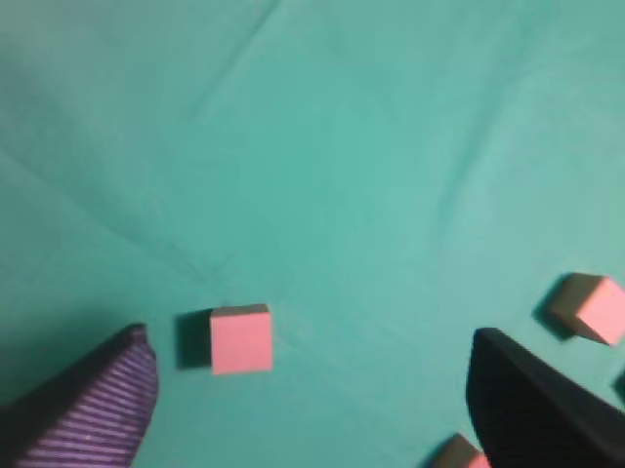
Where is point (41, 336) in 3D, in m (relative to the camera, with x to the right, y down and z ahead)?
(-0.146, 0.065, 0.259)

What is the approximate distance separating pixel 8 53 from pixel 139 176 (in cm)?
9.2

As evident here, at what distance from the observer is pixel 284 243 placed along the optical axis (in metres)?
0.279

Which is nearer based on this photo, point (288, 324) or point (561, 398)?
point (561, 398)

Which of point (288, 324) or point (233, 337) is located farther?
point (288, 324)

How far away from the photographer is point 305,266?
0.922ft

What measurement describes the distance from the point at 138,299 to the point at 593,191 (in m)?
0.288

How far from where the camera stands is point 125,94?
264mm

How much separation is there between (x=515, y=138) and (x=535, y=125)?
17 mm

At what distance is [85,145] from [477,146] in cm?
22.8

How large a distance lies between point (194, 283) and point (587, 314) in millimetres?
227

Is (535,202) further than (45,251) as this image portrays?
Yes

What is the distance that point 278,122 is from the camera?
277 millimetres

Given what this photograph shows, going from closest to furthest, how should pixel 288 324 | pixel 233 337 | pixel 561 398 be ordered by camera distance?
pixel 561 398 → pixel 233 337 → pixel 288 324

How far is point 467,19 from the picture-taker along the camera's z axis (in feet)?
0.991

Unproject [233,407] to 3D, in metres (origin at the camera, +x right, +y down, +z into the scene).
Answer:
(-0.047, 0.110, 0.277)

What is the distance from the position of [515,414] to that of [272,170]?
0.685ft

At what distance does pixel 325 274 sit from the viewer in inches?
11.15

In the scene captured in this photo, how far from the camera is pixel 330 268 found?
28.4 cm

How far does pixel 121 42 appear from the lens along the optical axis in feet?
0.866

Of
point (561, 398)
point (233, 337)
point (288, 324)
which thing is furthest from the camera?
point (288, 324)

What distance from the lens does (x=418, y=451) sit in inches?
11.62

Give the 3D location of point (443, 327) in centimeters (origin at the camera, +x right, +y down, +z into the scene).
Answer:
(8.0, 6.8, 29.6)
